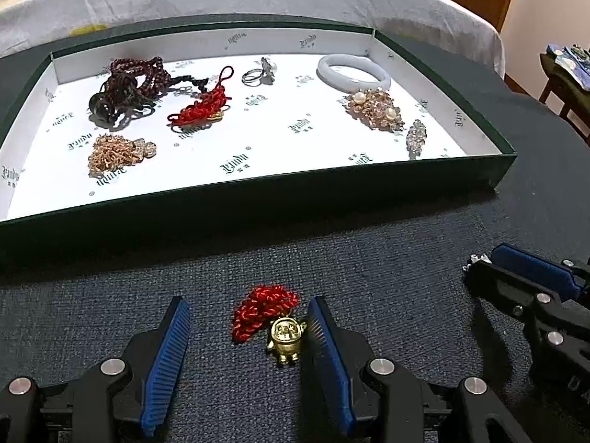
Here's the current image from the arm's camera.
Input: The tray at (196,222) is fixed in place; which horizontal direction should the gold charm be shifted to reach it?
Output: left
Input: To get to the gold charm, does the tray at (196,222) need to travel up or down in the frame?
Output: down
